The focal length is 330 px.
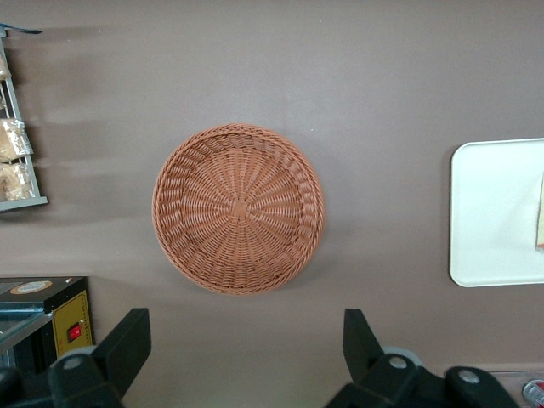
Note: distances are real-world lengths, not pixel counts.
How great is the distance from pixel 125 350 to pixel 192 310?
544 millimetres

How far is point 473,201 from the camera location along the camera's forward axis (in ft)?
1.942

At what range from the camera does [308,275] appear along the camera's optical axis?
62.1cm

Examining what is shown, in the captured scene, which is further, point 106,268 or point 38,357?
point 106,268

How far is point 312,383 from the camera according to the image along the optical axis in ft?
2.132

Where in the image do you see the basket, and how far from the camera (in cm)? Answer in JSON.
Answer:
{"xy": [239, 209], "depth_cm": 60.1}

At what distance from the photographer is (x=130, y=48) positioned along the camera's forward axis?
0.574 m

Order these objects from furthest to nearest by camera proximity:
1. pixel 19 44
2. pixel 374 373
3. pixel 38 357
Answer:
pixel 19 44
pixel 38 357
pixel 374 373

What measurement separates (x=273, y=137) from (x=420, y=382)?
47.0 centimetres

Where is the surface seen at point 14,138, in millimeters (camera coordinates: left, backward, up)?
(445, -562, 119)

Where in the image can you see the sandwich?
(542, 216)

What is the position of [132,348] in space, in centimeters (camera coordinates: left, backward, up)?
(5.6, -13.0, -5.5)

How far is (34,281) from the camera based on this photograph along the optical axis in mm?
604

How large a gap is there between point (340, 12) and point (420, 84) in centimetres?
18.4

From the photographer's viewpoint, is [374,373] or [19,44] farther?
[19,44]

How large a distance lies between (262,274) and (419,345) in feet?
1.105

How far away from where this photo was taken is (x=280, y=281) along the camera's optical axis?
1.862 feet

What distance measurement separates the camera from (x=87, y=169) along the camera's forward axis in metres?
0.605

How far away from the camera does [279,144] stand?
54.1 cm
